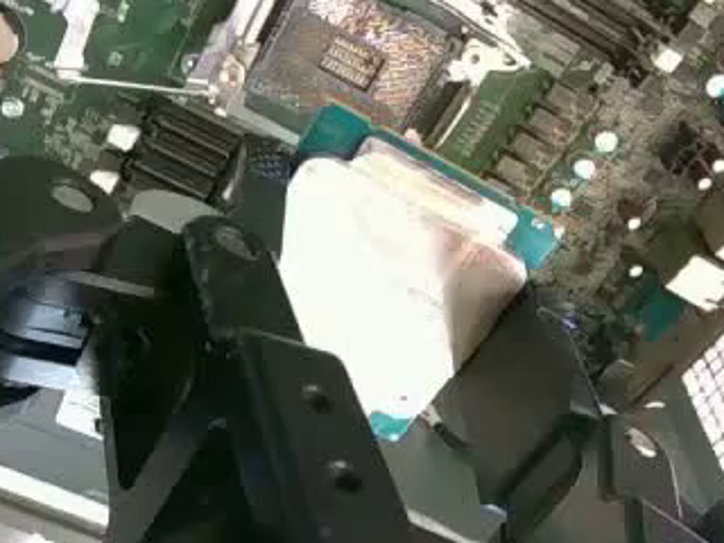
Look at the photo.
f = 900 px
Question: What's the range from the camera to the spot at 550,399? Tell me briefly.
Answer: About 13.0 cm from the camera.

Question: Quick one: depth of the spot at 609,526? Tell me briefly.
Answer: Roughly 10.1 cm.

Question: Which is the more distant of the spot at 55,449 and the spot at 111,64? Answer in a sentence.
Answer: The spot at 111,64 is further.

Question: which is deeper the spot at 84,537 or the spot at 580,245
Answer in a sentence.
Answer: The spot at 580,245 is further away.

